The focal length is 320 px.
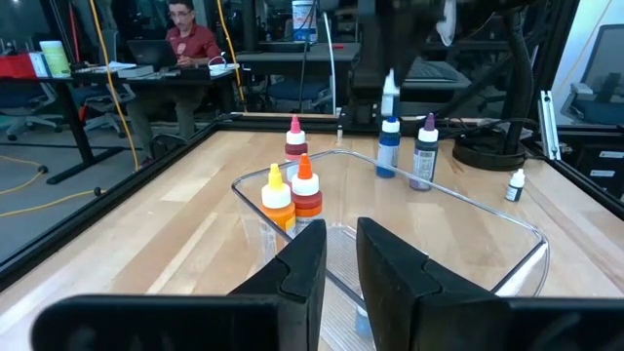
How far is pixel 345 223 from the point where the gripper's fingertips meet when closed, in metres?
0.316

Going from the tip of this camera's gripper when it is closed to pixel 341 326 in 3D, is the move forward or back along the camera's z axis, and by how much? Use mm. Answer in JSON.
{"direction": "forward", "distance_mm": 166}

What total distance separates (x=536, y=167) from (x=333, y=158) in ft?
1.224

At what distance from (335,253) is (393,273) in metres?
0.304

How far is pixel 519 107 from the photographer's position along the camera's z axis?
1.713 feet

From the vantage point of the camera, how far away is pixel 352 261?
13.85 inches

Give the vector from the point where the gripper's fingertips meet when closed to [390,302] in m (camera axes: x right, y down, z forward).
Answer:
(0.007, 0.009, -0.038)

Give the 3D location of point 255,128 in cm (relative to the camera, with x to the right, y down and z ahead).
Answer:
(-14.7, -12.6, 78.8)

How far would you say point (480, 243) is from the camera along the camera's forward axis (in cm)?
38.1

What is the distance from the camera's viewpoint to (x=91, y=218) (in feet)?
1.375

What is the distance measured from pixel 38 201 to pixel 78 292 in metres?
2.251

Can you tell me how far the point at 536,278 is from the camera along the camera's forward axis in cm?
32.6

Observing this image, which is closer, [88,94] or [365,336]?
[365,336]

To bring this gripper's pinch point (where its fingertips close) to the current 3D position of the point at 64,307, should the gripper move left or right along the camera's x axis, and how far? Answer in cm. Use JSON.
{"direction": "left", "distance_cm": 3.8}

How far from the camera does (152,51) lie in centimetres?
210.7

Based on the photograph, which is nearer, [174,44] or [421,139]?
[421,139]

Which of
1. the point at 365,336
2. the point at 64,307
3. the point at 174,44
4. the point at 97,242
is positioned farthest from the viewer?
the point at 174,44

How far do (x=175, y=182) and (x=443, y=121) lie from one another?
0.619 m

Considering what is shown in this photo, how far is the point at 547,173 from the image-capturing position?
1.801ft

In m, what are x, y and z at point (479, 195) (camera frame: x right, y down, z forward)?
(0.255, 0.026, 0.486)

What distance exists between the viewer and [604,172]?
0.648m

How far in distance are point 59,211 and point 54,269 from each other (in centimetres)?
197.7

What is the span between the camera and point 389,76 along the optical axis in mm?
340

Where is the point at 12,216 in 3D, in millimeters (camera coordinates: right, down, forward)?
(-1758, 222, 1816)

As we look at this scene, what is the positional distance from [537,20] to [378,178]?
1.334ft

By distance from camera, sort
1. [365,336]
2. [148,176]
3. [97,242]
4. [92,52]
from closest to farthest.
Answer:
[365,336] < [97,242] < [148,176] < [92,52]
